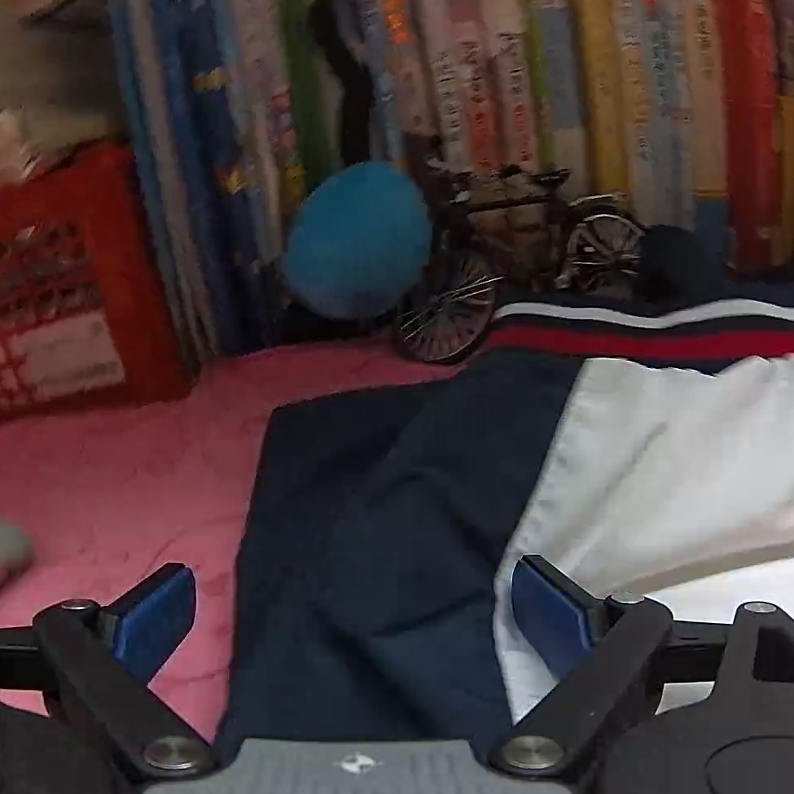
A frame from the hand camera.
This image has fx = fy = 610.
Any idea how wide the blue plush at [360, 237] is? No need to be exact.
3 in.

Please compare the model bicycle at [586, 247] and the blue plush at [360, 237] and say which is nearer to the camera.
The blue plush.

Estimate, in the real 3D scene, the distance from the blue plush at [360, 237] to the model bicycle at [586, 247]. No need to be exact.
5 in.

